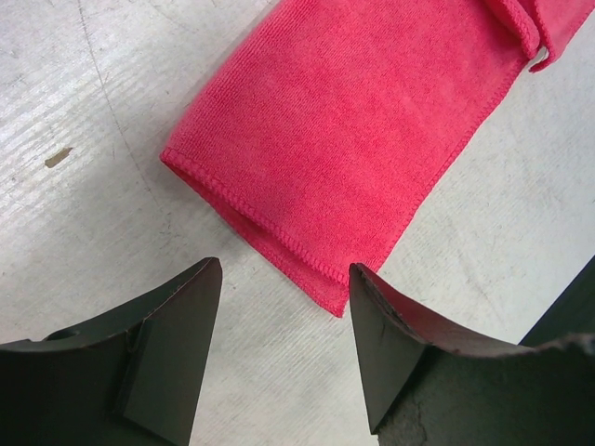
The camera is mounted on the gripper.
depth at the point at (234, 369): 0.214 meters
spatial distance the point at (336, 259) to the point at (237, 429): 0.123 meters
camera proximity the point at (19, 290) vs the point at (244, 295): the point at (19, 290)
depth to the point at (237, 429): 0.225 meters
